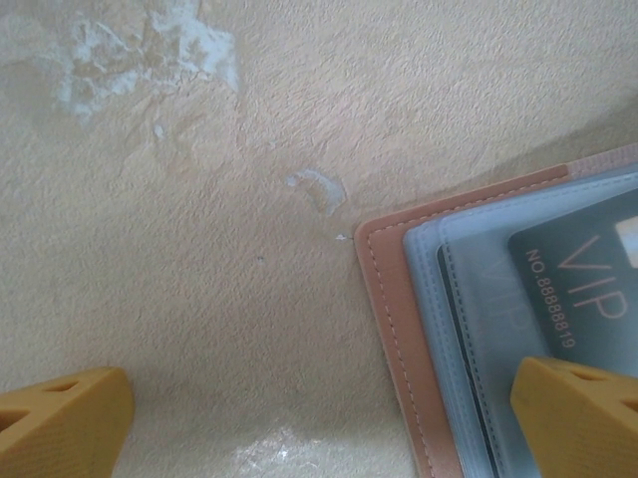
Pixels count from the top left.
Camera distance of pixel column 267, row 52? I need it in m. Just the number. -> 0.093
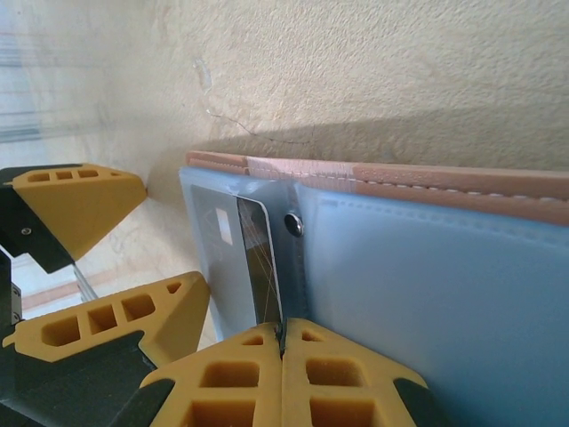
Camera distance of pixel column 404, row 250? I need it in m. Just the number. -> 0.068
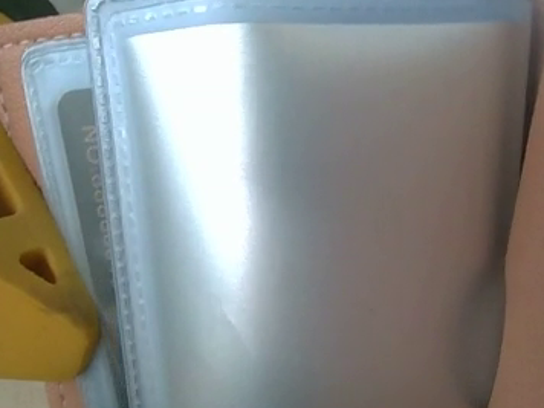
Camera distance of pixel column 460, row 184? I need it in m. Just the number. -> 0.066
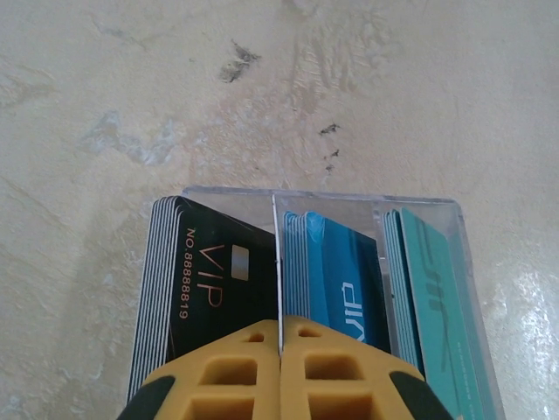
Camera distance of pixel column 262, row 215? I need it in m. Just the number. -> 0.176
